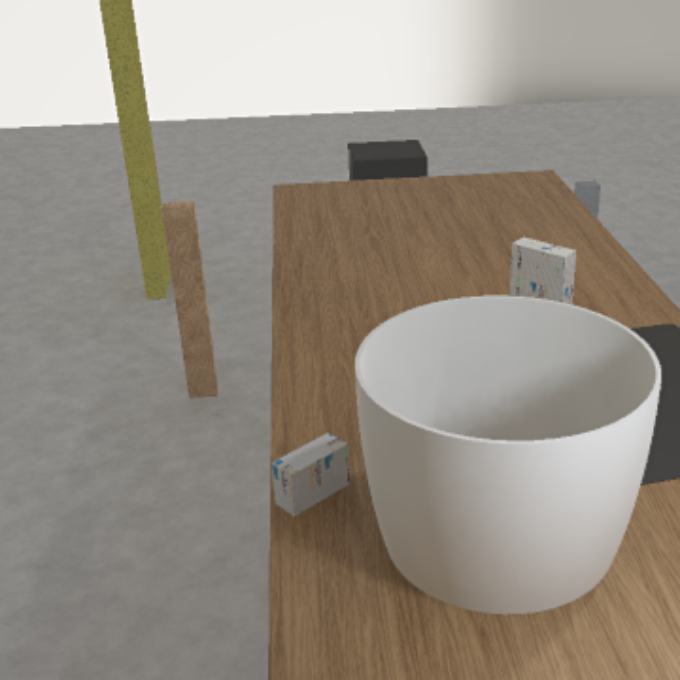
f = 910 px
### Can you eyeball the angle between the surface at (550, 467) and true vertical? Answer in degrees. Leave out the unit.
1

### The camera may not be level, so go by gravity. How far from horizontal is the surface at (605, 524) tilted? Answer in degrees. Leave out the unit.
83

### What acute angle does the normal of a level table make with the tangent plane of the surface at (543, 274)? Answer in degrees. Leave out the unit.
0

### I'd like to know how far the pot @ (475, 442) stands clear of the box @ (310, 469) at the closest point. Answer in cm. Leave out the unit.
4.6

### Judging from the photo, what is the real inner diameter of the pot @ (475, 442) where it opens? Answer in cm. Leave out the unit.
25.0

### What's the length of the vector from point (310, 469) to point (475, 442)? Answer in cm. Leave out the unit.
26.3

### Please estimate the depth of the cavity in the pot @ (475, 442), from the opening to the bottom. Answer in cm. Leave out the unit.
18.0

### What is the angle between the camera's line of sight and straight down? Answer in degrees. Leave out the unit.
63

